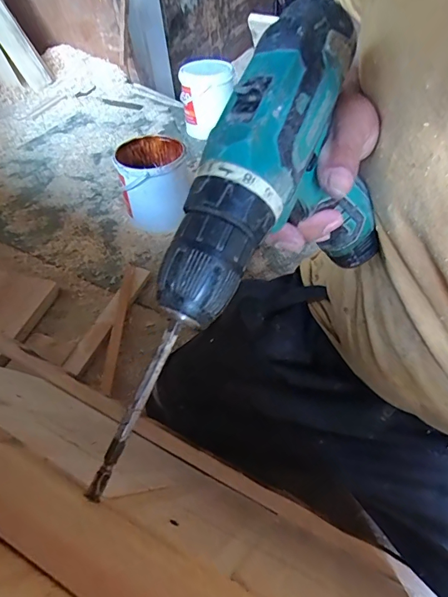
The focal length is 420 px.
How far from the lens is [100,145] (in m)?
1.48

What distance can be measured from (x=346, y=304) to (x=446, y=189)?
0.21 metres

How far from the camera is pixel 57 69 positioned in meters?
1.83

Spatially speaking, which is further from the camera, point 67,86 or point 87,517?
point 67,86

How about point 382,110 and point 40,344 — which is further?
point 40,344

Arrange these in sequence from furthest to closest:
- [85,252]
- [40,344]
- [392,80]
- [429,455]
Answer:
[85,252]
[40,344]
[429,455]
[392,80]

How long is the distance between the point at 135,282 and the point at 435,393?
729 mm

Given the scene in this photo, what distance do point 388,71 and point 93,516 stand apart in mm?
276

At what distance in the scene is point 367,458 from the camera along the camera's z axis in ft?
1.56

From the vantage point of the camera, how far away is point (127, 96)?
172.2 cm

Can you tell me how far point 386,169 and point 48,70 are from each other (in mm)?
1973

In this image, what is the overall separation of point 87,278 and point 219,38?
1.88 metres

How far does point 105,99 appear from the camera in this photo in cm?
171.3

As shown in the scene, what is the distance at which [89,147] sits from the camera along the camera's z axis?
1.47 m

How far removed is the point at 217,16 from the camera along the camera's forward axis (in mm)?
2189

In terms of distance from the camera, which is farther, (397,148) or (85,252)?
(85,252)

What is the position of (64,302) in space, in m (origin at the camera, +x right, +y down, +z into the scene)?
(-0.369, 0.008, 0.981)

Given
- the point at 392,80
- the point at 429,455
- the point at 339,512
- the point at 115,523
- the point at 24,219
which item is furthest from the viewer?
the point at 24,219

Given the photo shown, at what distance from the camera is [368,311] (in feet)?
1.30

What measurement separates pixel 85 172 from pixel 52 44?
2.939 feet

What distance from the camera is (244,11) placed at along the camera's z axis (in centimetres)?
238.6

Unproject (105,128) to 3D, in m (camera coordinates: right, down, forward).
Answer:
(-0.440, -0.632, 1.569)

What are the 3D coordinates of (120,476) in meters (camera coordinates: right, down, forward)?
(-0.085, 0.146, 0.346)
